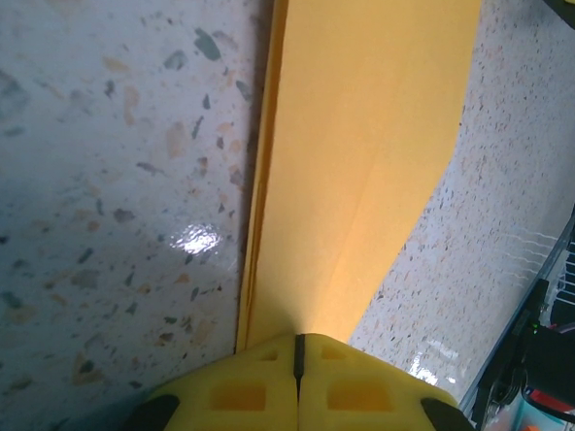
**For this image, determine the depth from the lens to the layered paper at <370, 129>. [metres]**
approximately 0.093 metres

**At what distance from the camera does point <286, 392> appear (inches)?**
approximately 2.5 inches

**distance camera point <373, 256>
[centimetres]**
approximately 11.4 centimetres

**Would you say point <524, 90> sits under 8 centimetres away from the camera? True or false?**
false

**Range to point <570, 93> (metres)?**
approximately 0.282 metres

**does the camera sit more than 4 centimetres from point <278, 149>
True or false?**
true

